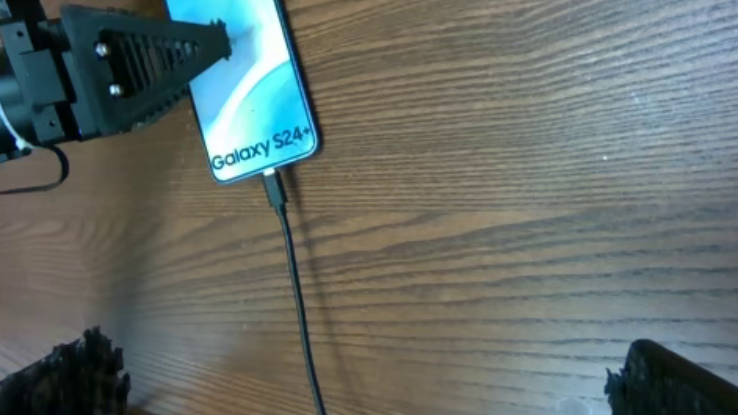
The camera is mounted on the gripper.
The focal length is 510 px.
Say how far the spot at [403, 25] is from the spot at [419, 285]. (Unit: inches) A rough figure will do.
5 in

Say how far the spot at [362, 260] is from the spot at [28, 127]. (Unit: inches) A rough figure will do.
8 in

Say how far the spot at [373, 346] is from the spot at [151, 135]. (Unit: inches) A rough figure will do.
10 in

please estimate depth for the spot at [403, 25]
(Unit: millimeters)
257 mm

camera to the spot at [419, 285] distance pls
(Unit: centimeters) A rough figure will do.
28 cm

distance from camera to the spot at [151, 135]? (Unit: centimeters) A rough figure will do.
41 cm

